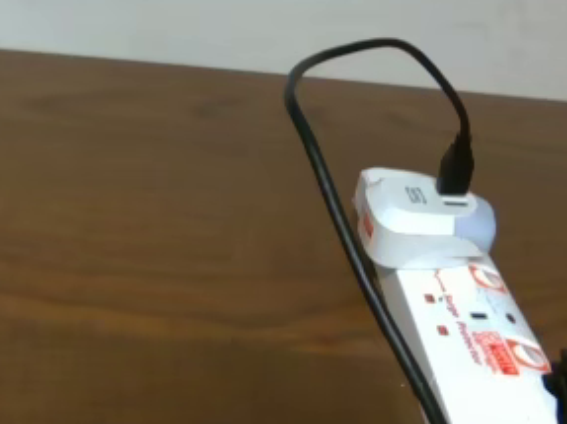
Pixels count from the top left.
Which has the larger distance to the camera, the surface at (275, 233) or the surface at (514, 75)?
surface at (514, 75)
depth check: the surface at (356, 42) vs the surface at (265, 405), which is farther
surface at (356, 42)
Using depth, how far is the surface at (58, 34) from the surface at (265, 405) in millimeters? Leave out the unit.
420
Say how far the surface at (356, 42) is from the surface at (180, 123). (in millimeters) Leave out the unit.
204
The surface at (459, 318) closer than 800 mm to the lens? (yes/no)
Yes.
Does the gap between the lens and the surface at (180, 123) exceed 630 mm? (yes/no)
No.
